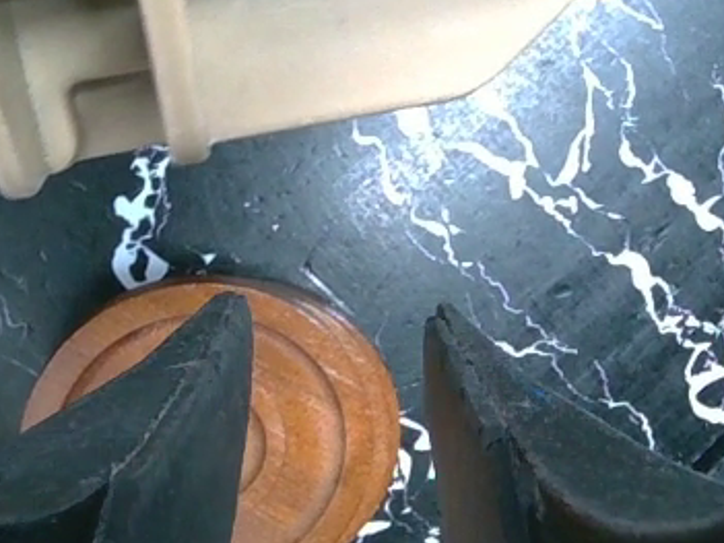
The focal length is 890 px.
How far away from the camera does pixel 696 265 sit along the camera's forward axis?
1.127 ft

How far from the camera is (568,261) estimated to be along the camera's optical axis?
13.07 inches

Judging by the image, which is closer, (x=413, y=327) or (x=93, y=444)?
(x=93, y=444)

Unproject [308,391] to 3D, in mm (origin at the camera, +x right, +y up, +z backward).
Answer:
(-17, -37, -287)

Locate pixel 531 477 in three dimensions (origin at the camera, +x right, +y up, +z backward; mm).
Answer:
(14, -17, -77)

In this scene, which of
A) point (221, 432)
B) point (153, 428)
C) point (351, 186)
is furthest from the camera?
point (351, 186)

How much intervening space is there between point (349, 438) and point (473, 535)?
0.198 m

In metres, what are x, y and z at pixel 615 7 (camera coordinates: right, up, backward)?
(0.091, 0.094, -0.313)

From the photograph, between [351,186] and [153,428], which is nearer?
[153,428]

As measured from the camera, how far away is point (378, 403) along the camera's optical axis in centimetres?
29.9

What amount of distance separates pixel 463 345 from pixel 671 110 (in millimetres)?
240

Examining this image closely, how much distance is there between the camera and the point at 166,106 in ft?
0.302

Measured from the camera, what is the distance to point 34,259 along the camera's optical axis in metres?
0.292

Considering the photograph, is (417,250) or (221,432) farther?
(417,250)

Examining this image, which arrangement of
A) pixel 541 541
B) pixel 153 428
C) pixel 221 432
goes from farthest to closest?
pixel 221 432, pixel 153 428, pixel 541 541

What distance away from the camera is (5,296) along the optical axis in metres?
0.293

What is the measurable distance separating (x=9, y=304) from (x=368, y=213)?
0.124 m

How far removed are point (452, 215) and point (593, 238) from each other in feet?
0.182

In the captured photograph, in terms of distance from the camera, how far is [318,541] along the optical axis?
0.300m

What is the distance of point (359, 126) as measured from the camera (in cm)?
30.4

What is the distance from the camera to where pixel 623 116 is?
0.324 m

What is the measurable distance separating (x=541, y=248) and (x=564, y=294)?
2.0 cm

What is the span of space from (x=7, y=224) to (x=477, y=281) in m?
0.163
